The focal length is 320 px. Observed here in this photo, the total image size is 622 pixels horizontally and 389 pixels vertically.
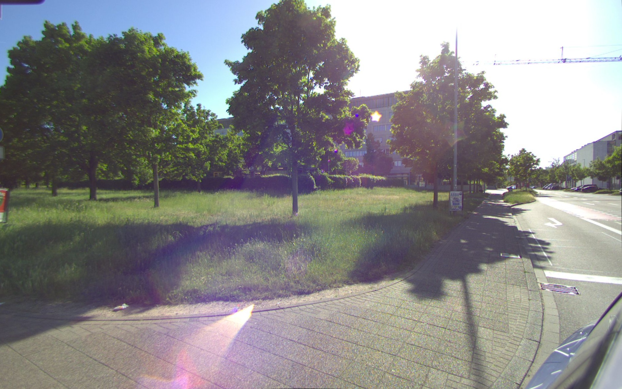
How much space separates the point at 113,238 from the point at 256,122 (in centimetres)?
721

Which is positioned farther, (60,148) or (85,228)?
(60,148)

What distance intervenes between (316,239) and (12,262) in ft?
16.9

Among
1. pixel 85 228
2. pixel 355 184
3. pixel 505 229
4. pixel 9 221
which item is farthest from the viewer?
pixel 355 184

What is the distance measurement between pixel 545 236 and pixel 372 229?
6246 mm

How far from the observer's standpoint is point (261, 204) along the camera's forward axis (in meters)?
22.4

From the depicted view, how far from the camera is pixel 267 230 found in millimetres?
8517

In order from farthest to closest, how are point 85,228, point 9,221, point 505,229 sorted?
point 505,229 > point 9,221 > point 85,228

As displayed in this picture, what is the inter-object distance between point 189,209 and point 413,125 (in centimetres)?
1269

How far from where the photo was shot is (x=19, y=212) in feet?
33.6

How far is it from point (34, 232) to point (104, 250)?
8.21ft

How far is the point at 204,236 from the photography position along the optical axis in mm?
7370

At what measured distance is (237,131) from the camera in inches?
600

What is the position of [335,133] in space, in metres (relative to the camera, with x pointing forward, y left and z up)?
(15.37, -1.37, 2.63)

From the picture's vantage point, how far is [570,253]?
25.1 ft

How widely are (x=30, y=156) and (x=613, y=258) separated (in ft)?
92.7

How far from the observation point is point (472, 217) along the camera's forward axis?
47.7ft

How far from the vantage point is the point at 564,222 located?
13.7 m

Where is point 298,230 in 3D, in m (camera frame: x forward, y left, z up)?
(8.43, 0.21, -1.00)

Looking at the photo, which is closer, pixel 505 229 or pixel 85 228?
pixel 85 228

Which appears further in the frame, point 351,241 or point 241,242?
point 351,241

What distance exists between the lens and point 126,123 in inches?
671

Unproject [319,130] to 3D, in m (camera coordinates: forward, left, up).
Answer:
(12.73, -0.50, 2.30)
